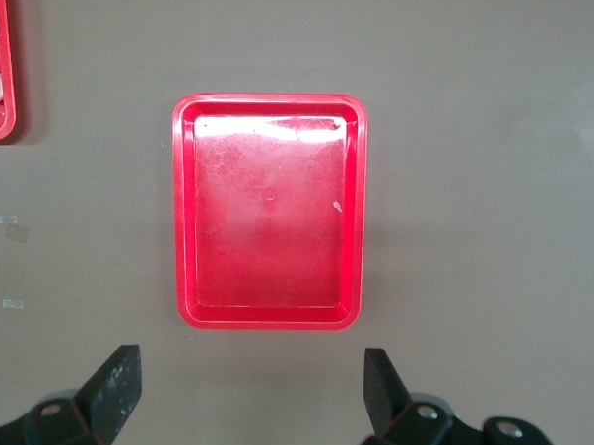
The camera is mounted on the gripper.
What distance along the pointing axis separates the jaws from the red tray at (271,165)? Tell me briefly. That'd be 0.399 m.
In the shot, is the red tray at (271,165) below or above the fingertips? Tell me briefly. The red tray at (271,165) appears above the fingertips in the shot.
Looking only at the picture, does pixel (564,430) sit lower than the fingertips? Yes.
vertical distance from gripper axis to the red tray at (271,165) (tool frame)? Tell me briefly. 0.088 m up relative to the gripper axis.
